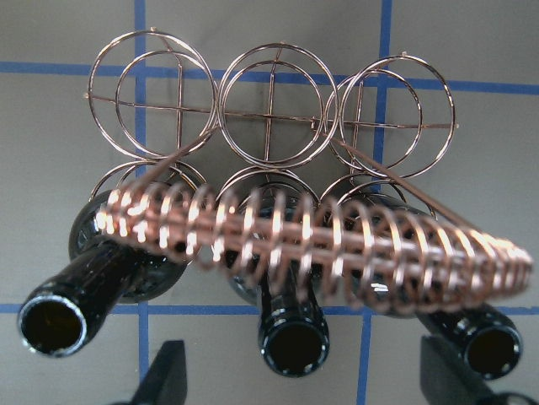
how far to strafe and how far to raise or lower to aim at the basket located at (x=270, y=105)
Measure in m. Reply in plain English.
You point straight at the basket located at (x=270, y=105) after moving 0.013 meters left and 0.131 meters up.

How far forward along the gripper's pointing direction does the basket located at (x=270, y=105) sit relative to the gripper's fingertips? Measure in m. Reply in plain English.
Along the tool axis, the basket located at (x=270, y=105) sits beyond the tool tip by 0.230 meters.

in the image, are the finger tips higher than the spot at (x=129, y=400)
Yes.

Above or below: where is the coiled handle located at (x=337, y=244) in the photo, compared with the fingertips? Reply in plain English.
The coiled handle located at (x=337, y=244) appears above the fingertips in the photo.

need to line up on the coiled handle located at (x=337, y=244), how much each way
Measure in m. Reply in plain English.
The in-plane displacement between the gripper axis and the coiled handle located at (x=337, y=244) amounts to 0.015 meters right and 0.042 meters up.

